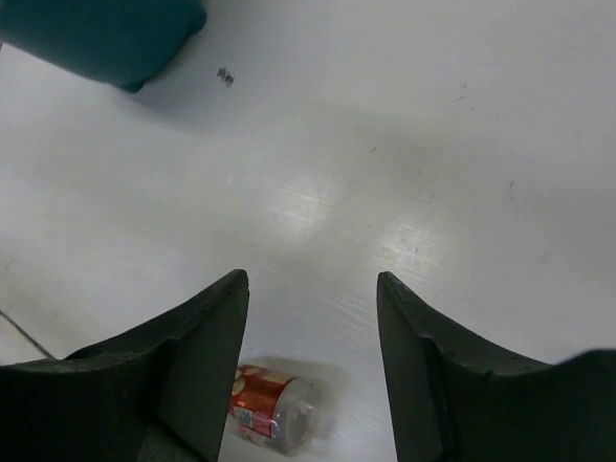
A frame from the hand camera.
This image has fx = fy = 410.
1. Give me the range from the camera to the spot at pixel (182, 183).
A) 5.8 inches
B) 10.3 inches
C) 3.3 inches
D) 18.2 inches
D
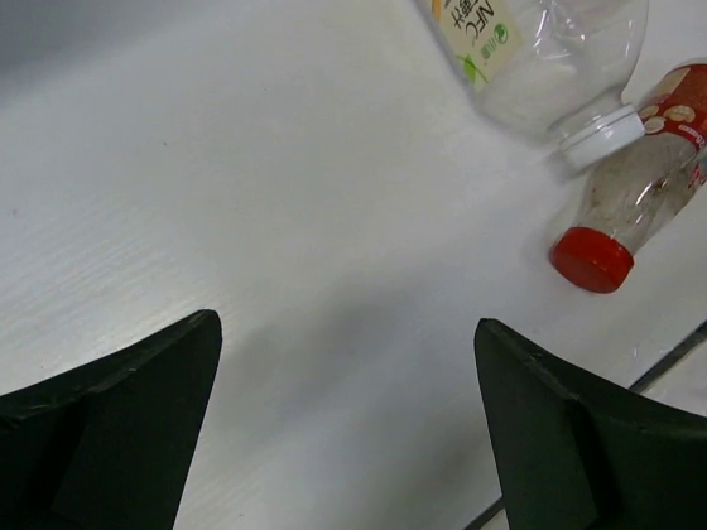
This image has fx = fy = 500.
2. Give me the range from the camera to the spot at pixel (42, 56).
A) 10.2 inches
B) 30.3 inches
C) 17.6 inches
A
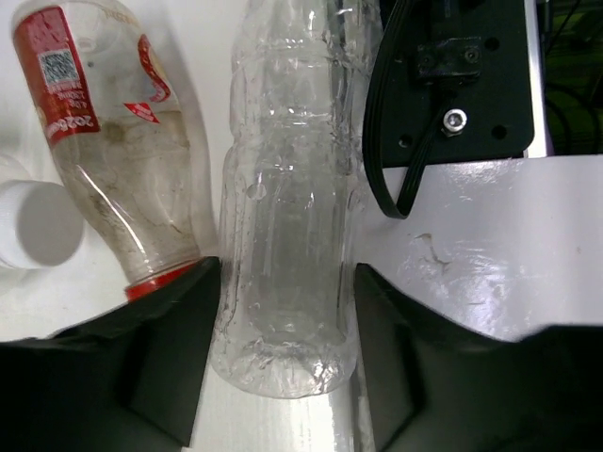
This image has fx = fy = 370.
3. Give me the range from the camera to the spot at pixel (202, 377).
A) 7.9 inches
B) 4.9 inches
B
